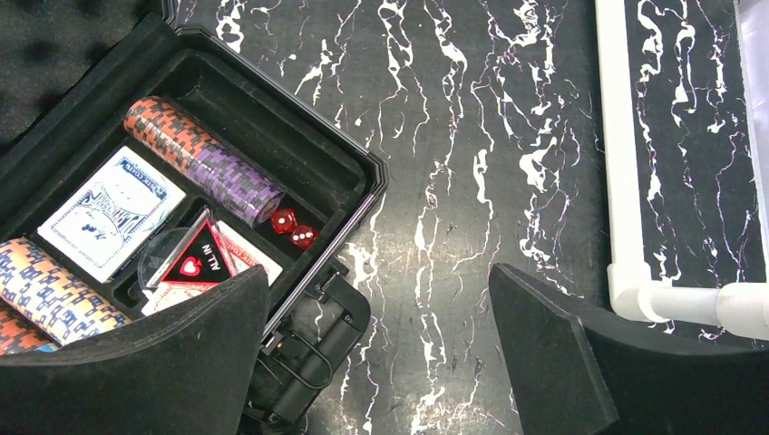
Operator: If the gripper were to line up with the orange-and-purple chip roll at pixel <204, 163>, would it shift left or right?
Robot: left
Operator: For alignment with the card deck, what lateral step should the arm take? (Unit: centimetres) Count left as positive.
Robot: 21.3
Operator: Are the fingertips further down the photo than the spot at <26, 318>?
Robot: no
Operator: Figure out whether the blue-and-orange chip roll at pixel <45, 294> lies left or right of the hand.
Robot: left
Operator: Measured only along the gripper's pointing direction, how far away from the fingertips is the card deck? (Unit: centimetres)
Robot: 12.2
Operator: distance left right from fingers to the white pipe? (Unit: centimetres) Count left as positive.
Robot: -22.4
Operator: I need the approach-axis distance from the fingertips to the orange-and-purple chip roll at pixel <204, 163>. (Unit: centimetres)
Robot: 15.1
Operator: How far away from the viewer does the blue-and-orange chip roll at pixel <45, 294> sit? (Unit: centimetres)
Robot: 27.9
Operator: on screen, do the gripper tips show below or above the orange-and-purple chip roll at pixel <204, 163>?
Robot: below
